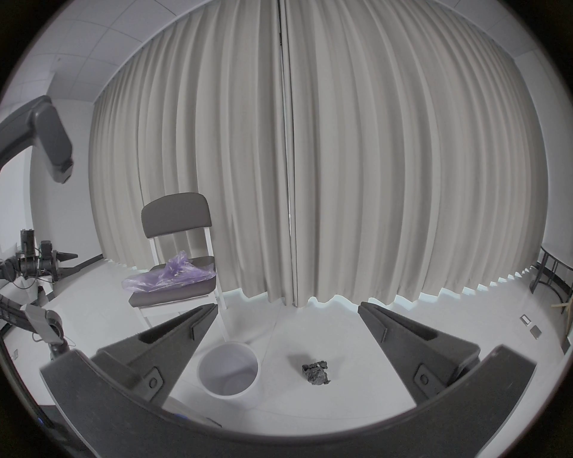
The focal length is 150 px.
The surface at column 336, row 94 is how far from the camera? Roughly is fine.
I'd say 26 in.
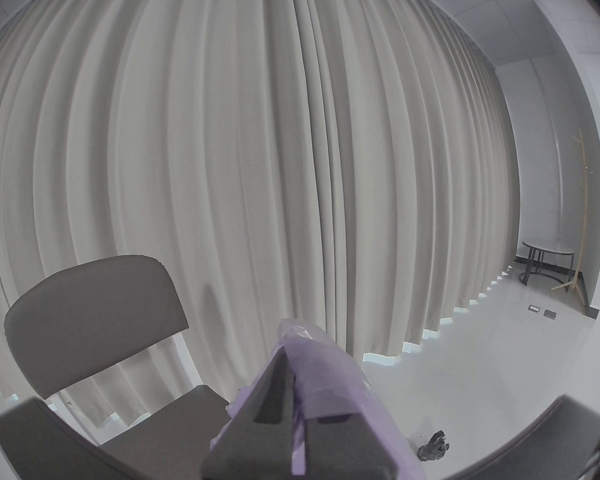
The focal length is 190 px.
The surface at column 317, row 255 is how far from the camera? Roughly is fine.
I'd say 25 in.
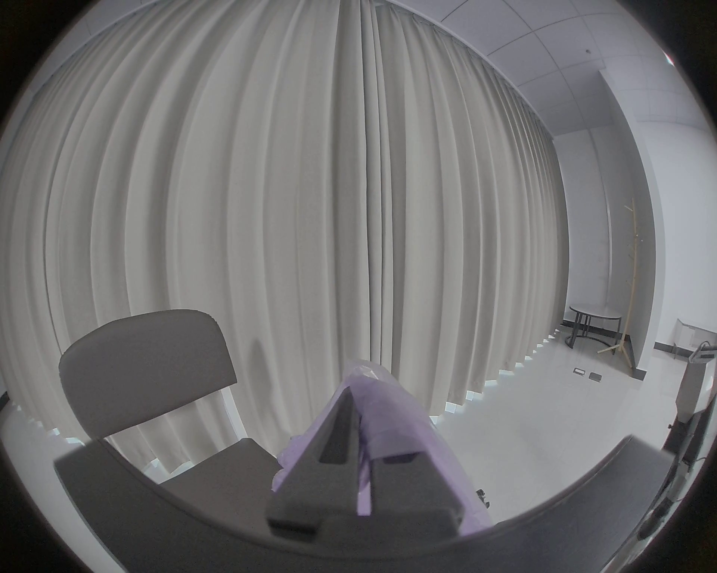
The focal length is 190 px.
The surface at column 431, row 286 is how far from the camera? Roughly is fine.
I'd say 34 in.
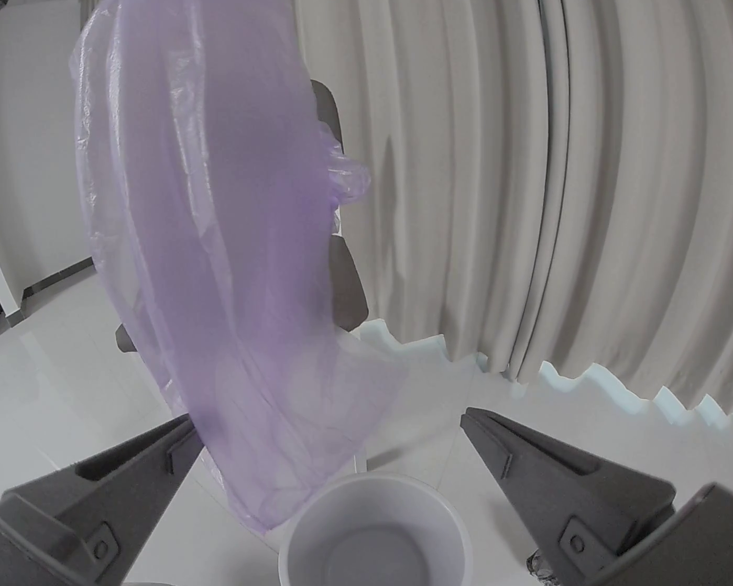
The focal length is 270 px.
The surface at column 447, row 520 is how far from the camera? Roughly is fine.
I'd say 11 in.
